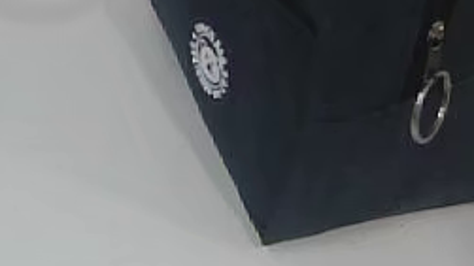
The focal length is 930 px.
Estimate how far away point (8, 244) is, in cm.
42.2
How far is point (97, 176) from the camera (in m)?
0.446
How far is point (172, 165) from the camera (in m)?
0.451
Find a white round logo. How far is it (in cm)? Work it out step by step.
Location: (208, 55)
Edges: (200, 22), (219, 97)
Apparent span = √((219 − 200)² + (97 − 22)²) = 77 px
Physical span ≈ 3.3 cm
Depth = focal length × physical span / apparent span = 930 × 3.3 / 77 = 39.9 cm
